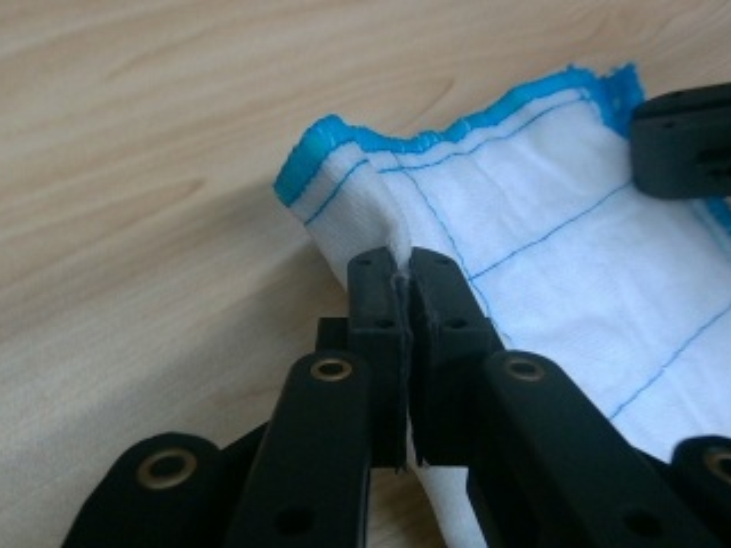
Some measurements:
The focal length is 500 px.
(1) Of the cloth at <565, 229> and the spot at <304, 414>, which has the smaller depth?
Solution: Should be the spot at <304, 414>.
(2) Estimate the camera's range to the spot at <174, 425>. Give it in mm.
Solution: That's 112 mm.
(3) Depth reading at the spot at <62, 526> in mm?
Solution: 99 mm or so.
(4) please estimate depth for the spot at <535, 142>
Give it in mm.
Solution: Approximately 156 mm.
(5) How far into the scene is the spot at <154, 412>, counting from the camera in mm?
Solution: That's 112 mm.
(6) From this vantage point, how far off is the spot at <33, 126> in mm?
Solution: The depth is 137 mm.
(7) Estimate depth: the spot at <101, 508>. Give it in mm.
Solution: 51 mm from the camera.
